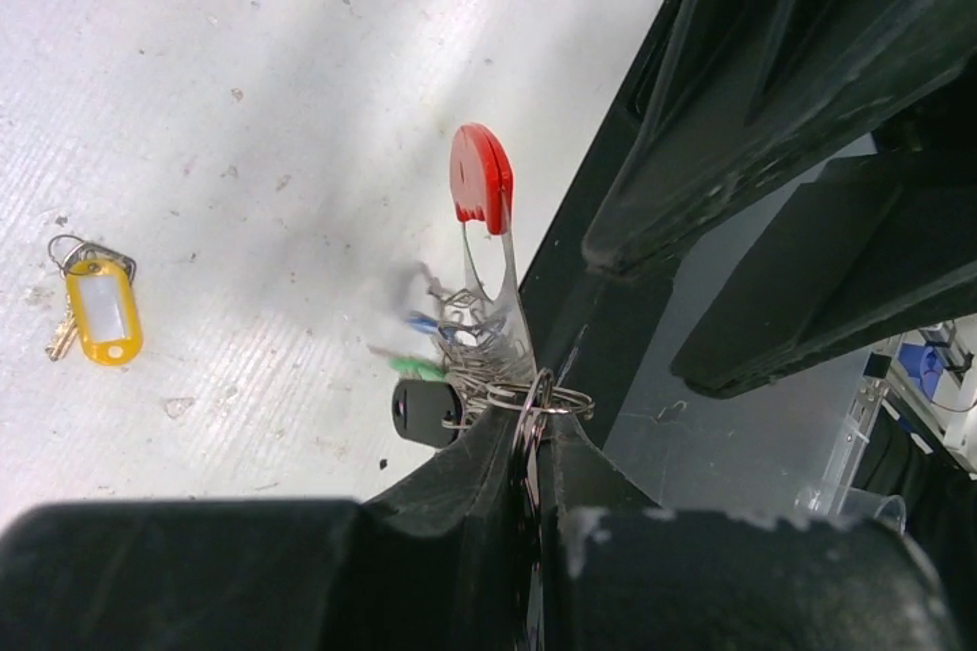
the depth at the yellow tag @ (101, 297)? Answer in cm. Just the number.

25.7

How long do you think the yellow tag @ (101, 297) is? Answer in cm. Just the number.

4.7

